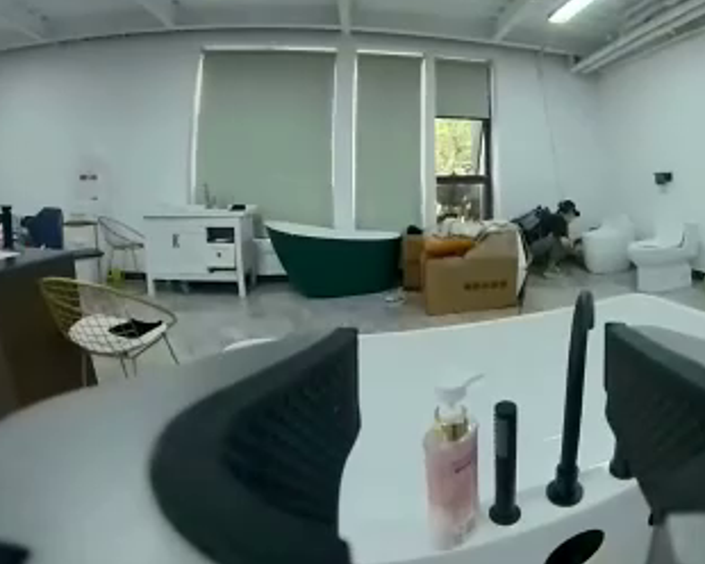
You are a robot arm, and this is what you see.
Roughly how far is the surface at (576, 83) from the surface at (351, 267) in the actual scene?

3.48 m

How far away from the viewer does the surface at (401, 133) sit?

3.55 m

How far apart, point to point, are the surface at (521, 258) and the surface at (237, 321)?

2.25 m

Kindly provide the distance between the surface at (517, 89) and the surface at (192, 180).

3.80 m

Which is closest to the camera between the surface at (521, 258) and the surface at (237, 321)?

The surface at (521, 258)

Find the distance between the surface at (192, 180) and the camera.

3.68 m

